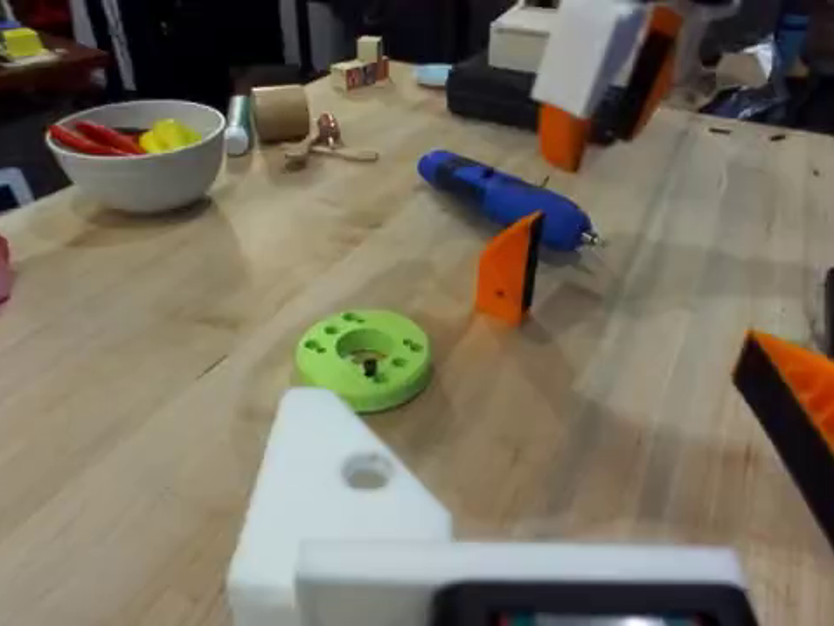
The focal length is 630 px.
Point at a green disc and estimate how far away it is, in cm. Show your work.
Pixel: (365, 357)
Endpoints: (297, 360), (430, 360)
Size in pixels = 430 - 297 = 133 px
Real size: about 8.4 cm
Depth = focal length * real size / size in pixels = 630 * 8.4 / 133 = 39.8 cm
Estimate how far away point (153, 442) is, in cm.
37.0
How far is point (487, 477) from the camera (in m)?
0.359
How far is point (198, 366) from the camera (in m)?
0.425
